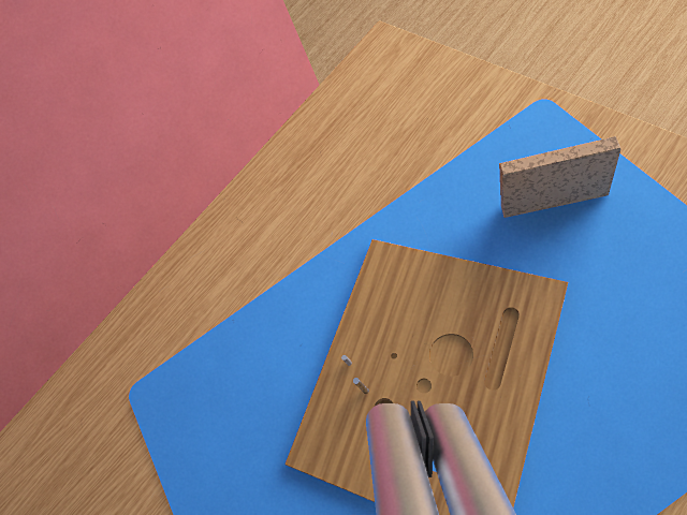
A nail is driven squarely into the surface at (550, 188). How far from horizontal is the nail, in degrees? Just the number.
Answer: 0
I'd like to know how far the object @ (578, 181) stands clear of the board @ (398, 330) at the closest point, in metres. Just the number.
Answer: 0.05
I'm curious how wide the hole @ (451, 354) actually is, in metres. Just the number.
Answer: 0.04
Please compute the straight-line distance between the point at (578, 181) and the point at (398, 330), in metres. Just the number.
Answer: 0.19
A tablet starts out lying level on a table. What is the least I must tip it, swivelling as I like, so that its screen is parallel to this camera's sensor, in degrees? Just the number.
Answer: 31
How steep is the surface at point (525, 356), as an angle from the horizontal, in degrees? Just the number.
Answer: 0
